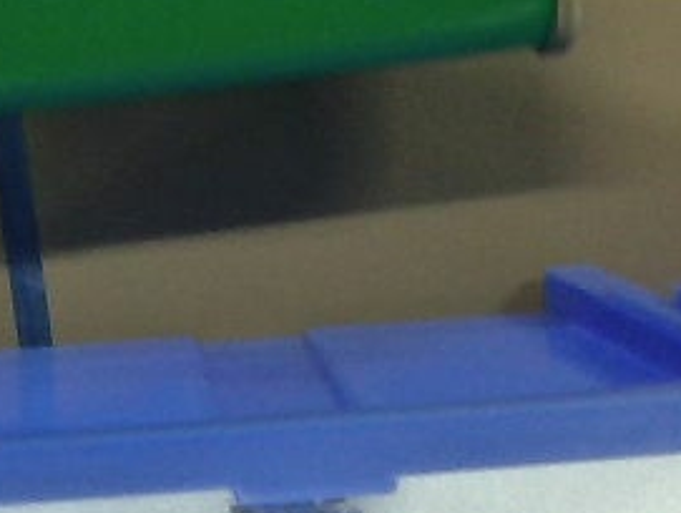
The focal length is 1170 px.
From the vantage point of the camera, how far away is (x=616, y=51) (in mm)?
353

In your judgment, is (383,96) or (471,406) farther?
(383,96)

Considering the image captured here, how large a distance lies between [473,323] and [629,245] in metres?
0.06

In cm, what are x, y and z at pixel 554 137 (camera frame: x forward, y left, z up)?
(35.4, -6.3, 3.6)

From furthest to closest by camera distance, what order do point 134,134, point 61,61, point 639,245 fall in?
point 639,245 → point 134,134 → point 61,61

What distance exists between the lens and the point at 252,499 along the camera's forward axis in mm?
213

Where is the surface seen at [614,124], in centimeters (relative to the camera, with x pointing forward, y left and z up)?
(35.6, -8.1, 3.9)

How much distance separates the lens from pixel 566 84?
0.35m

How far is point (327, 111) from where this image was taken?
0.34m

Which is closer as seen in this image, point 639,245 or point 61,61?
point 61,61

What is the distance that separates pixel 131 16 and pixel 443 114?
0.12 meters

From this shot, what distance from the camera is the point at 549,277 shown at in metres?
0.35

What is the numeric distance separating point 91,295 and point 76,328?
0.035ft

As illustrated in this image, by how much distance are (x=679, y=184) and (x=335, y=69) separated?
0.447ft

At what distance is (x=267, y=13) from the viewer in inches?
10.54

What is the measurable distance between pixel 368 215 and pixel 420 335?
0.04m

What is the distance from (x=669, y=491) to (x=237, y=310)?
13.4cm

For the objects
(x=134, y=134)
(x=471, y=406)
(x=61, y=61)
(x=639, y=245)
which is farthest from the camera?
(x=639, y=245)

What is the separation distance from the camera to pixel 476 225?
1.161 ft

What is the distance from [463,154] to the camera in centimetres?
35.0

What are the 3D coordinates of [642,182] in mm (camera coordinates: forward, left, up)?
(360, -89, 22)

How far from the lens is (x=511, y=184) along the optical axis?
0.35 metres
